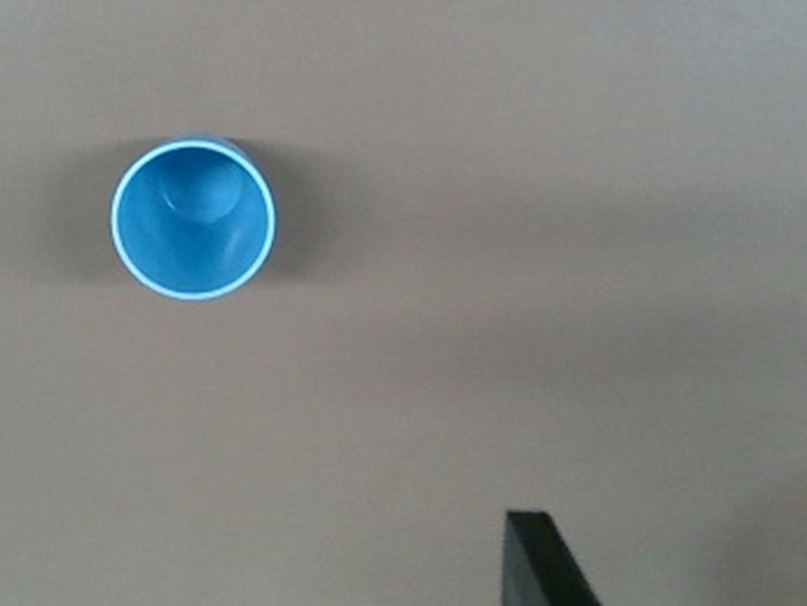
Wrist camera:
required gripper move to reach the cup at (192,204)	Left by 2 inches, up by 1 inch and forward by 15 inches
